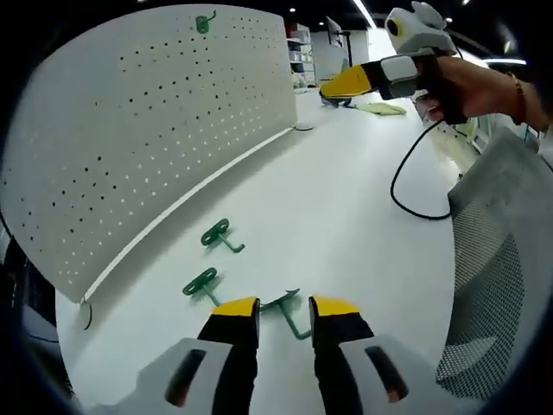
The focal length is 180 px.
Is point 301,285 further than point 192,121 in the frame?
No

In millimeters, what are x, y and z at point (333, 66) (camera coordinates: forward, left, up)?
(3407, -1314, 3689)

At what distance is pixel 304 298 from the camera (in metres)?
0.155

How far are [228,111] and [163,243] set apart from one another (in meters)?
0.270

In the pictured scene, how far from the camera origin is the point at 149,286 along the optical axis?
6.93 inches

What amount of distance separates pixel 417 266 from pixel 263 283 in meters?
0.168

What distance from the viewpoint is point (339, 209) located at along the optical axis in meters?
0.234

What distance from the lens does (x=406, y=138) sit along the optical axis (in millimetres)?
401

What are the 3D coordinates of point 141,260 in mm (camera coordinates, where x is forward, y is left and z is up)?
(209, 210, -73)

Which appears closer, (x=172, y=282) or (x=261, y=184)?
(x=172, y=282)

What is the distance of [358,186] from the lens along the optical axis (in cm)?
26.6

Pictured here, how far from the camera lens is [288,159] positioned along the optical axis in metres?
0.359

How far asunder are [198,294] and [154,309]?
66 mm

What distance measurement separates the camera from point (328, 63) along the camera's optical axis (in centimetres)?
339.4

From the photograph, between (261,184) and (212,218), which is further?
(261,184)

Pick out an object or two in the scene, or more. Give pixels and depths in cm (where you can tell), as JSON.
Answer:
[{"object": "black cable", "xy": [392, 186]}, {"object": "white table", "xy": [346, 225], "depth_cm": 21.3}, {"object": "yellow-green cloth", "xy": [380, 109], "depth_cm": 64.4}, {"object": "white perforated mounting plate", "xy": [147, 130], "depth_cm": 20.0}]

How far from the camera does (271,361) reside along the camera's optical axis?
0.114 meters

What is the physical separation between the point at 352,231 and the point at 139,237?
0.328m
